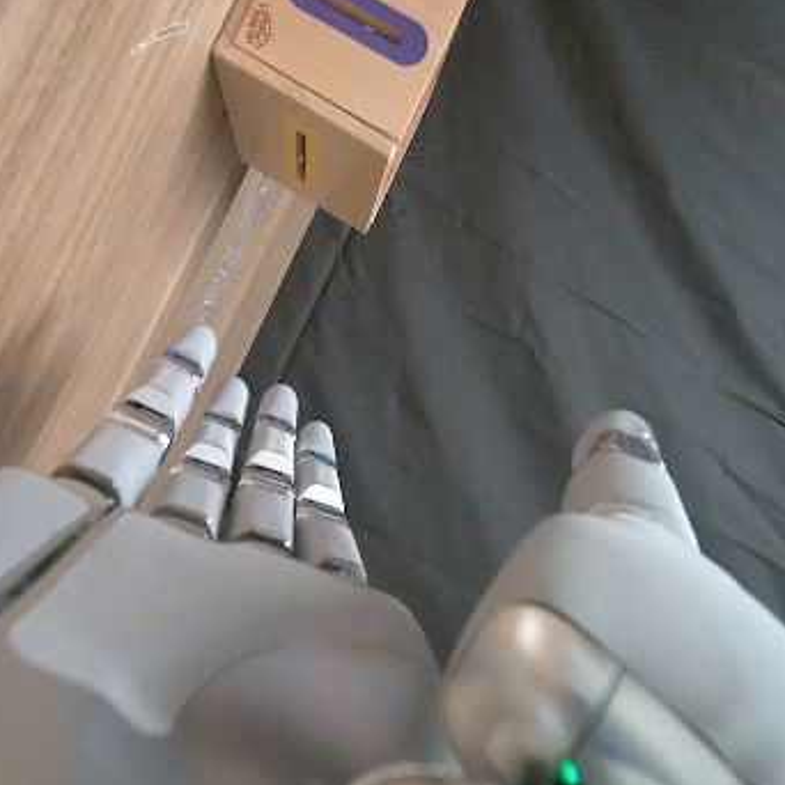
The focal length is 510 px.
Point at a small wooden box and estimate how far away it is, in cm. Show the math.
Position in the image: (333, 74)
Opposite edges: (222, 25), (420, 111)
Size in pixels = √((420 - 222)² + (111 - 25)²) = 216 px
Physical size ≈ 9.3 cm
Distance from the camera = focal length × physical size / size in pixels = 510 × 9.3 / 216 = 22.0 cm
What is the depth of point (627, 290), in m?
0.691
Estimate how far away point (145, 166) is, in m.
0.216
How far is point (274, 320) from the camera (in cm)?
65.1
